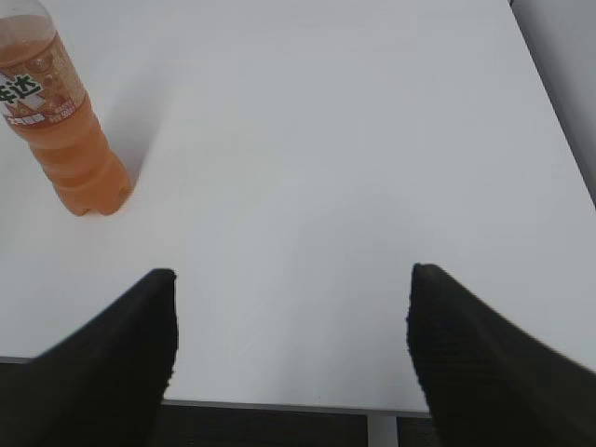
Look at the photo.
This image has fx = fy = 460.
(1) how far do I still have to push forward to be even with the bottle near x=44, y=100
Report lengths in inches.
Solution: 9.3 in.
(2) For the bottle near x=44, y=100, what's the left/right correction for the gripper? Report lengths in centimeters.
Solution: From here, 17.5 cm to the left.
